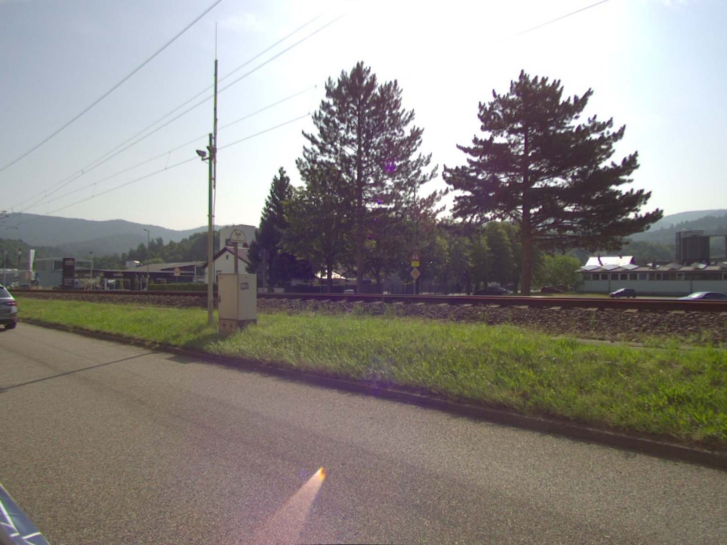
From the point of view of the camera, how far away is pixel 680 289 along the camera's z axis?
76.4 m

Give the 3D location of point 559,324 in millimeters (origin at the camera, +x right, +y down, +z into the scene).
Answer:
(3371, 867, 7884)

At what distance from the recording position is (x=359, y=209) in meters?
32.6

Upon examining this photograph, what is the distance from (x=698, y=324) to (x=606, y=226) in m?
18.4

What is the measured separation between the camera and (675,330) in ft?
22.3

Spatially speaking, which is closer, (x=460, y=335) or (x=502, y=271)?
(x=460, y=335)

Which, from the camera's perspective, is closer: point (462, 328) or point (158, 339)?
point (462, 328)

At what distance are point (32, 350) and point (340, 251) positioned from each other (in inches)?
1052

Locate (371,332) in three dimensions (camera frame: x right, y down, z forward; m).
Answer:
(0.13, 0.99, 7.71)

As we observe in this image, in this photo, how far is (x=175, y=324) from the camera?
11.4m

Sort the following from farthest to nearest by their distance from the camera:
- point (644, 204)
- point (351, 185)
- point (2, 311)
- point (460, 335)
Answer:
1. point (351, 185)
2. point (644, 204)
3. point (2, 311)
4. point (460, 335)

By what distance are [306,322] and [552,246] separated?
22.3 meters

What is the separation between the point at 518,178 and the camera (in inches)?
914

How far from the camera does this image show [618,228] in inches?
865

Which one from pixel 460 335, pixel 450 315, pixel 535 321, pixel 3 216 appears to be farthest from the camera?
pixel 3 216

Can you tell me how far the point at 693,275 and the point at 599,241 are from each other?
66798mm

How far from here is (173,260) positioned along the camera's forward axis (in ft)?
160

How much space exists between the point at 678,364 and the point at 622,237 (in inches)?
947

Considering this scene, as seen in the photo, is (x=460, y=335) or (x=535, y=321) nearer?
(x=460, y=335)

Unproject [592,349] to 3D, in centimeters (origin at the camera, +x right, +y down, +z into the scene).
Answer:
(282, 92, 566)

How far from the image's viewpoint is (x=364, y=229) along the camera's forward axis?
31841mm

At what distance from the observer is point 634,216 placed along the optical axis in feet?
79.1

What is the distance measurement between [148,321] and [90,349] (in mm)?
2101
